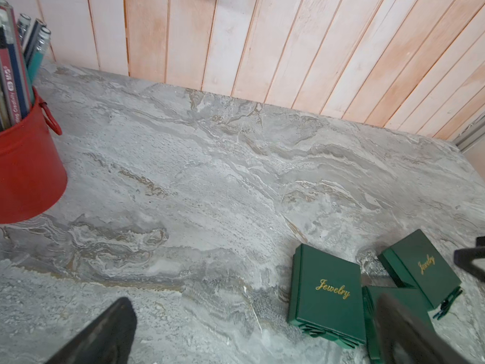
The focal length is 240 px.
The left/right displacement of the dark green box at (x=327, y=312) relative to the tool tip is 3.2 inches right.
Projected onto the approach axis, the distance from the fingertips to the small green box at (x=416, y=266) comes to 7.4 inches.
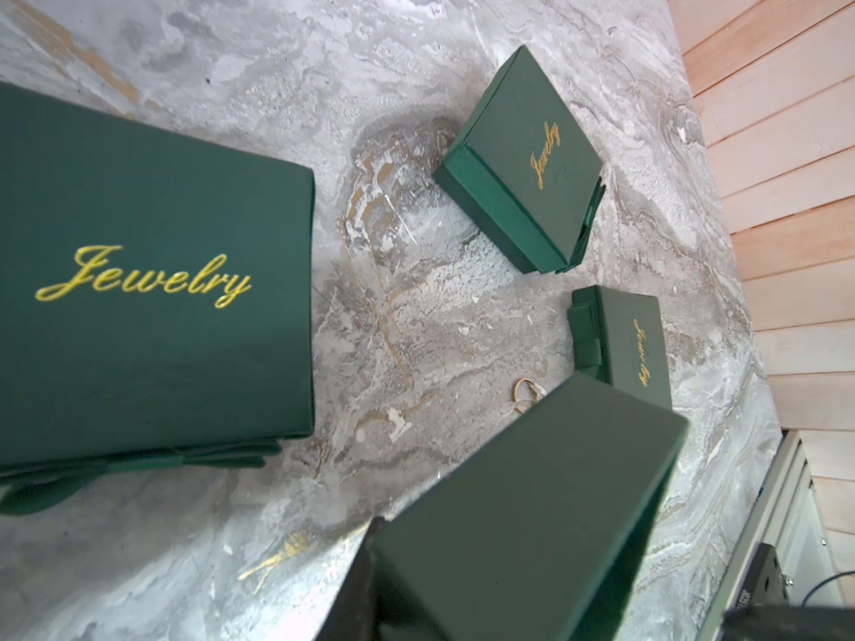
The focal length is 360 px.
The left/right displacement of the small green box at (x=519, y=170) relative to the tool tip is 1.7 inches right.
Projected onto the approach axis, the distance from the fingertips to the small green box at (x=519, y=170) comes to 5.3 inches.
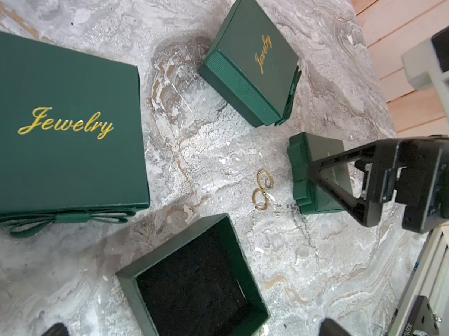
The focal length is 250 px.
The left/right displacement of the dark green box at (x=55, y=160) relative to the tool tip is 2.7 inches left.
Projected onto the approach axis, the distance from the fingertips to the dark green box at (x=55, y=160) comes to 2.1 inches.
